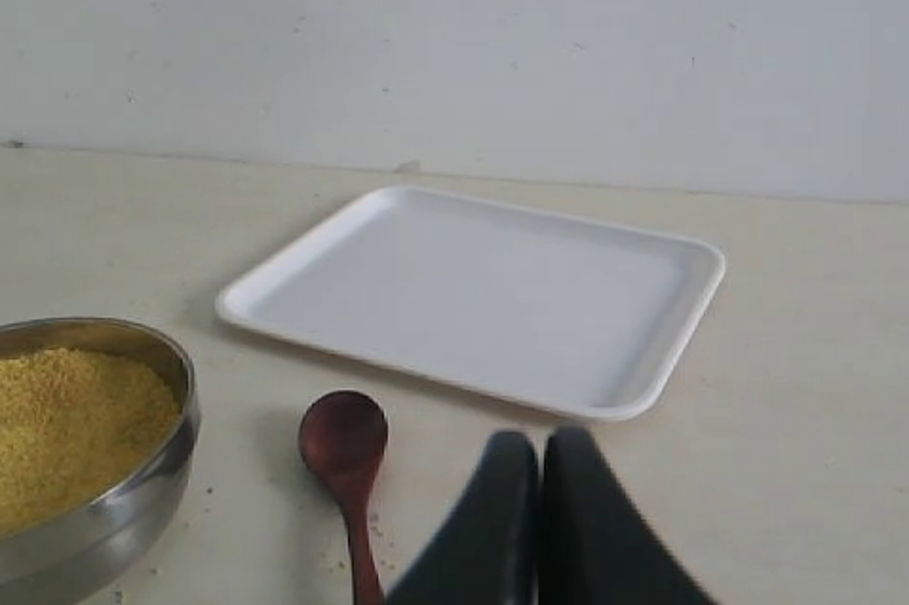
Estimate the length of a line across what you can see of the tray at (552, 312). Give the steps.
Actual size: about 25.8 cm
Opposite edges: (269, 259), (689, 339)
Size in pixels = sqrt((689 - 269)^2 + (339 - 259)^2) = 428 px
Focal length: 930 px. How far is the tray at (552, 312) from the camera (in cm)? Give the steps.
Distance = focal length * actual size / size in pixels = 930 * 25.8 / 428 = 56.1 cm
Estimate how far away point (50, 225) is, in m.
0.637
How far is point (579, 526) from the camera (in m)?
0.091
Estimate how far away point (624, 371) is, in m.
0.483
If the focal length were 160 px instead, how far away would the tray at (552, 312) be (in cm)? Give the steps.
Distance = focal length * actual size / size in pixels = 160 * 25.8 / 428 = 9.6 cm
